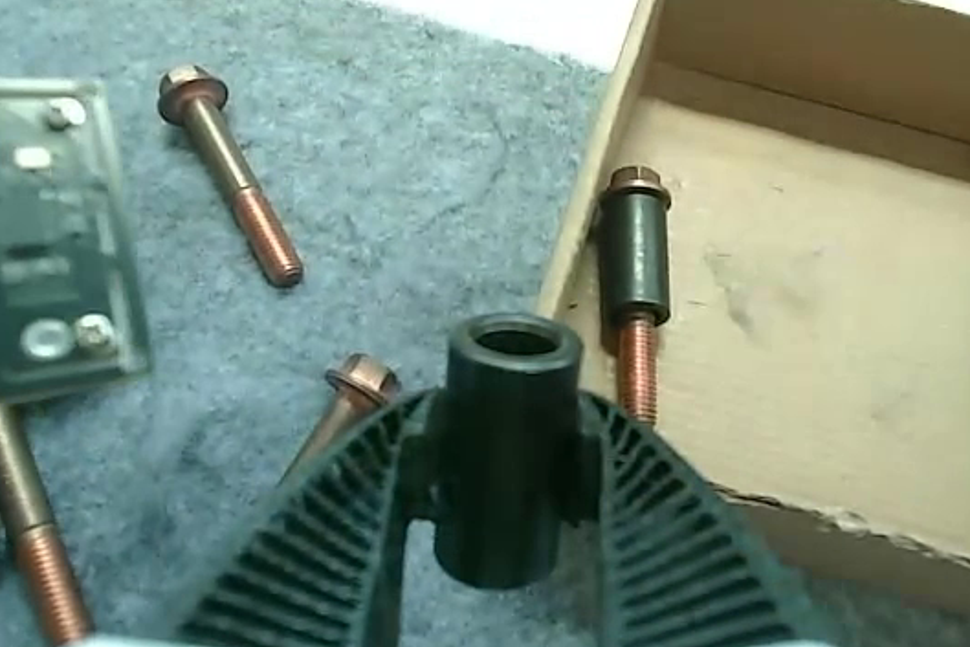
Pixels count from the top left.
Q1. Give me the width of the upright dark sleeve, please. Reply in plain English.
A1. The upright dark sleeve is approximately 2.1 cm in width.

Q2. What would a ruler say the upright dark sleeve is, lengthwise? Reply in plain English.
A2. The longest visible dimension of the upright dark sleeve is 3.9 cm.

